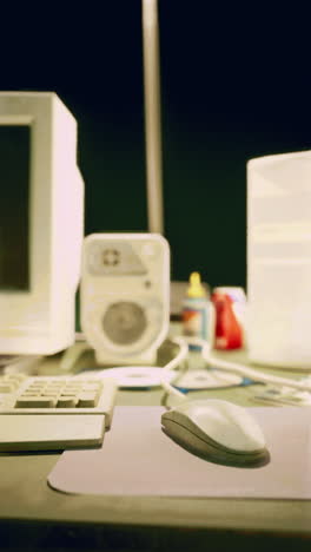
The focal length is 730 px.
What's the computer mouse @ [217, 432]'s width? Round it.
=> approximately 0.05m
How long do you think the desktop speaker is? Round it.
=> approximately 0.18m
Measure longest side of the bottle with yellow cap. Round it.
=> approximately 0.11m
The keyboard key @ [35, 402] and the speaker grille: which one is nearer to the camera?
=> the keyboard key
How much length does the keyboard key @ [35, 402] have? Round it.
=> approximately 0.04m
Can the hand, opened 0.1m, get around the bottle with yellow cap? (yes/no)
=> yes
